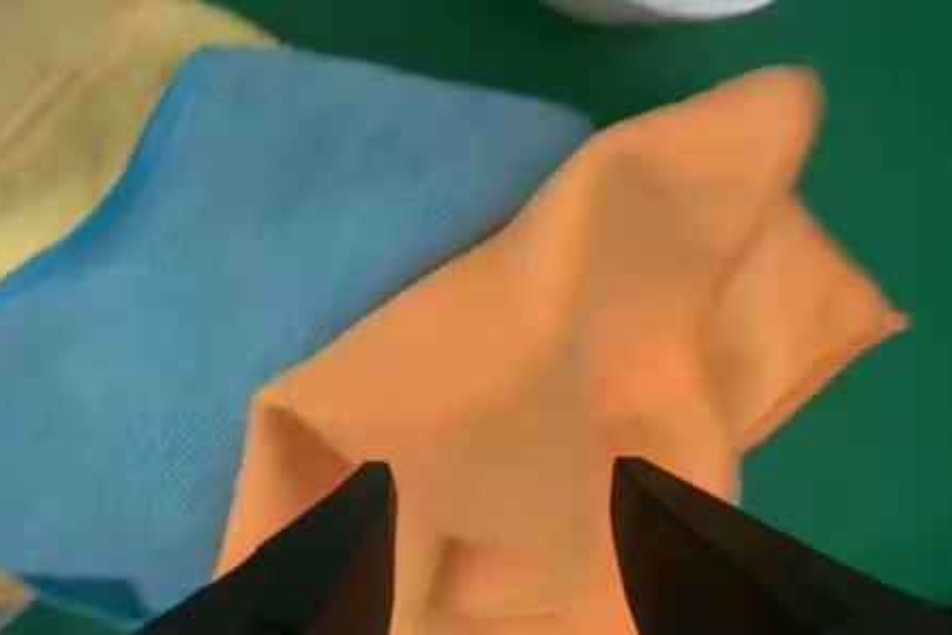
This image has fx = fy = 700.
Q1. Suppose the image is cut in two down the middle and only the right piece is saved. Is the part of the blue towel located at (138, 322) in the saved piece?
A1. No

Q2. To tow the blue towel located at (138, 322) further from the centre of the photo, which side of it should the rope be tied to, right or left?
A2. Left

